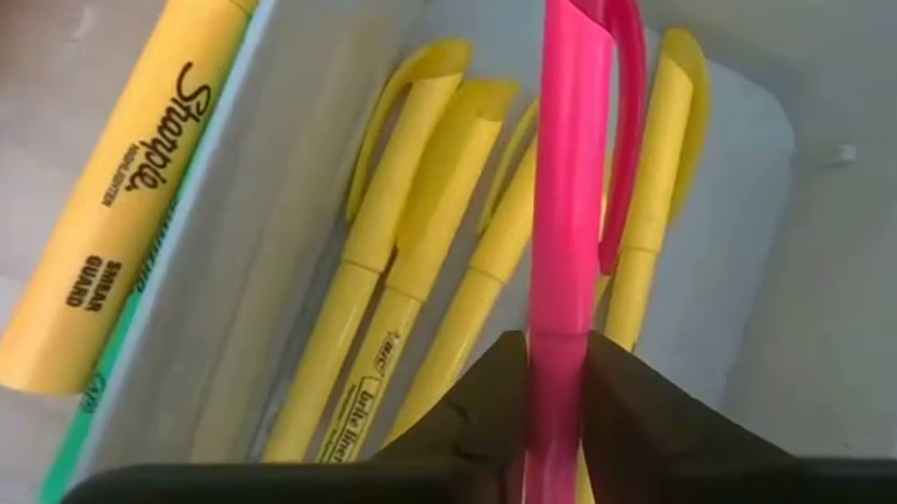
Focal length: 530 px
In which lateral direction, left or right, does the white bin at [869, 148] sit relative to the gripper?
Right.

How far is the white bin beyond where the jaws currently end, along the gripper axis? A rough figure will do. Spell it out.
Forty-two millimetres.

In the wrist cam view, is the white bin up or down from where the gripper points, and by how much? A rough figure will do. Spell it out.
Up thirty-six millimetres.

